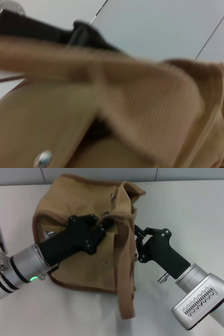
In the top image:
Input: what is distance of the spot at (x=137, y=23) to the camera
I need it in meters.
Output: The spot at (x=137, y=23) sits about 0.744m away.
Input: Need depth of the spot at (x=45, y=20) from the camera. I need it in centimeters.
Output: Close to 74.7cm.
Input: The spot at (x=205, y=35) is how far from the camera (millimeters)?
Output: Maybe 632mm.
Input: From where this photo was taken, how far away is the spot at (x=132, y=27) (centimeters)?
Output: 74.4cm.
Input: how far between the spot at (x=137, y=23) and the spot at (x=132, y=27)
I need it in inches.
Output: That's roughly 0.7in.
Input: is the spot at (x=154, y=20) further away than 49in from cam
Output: no
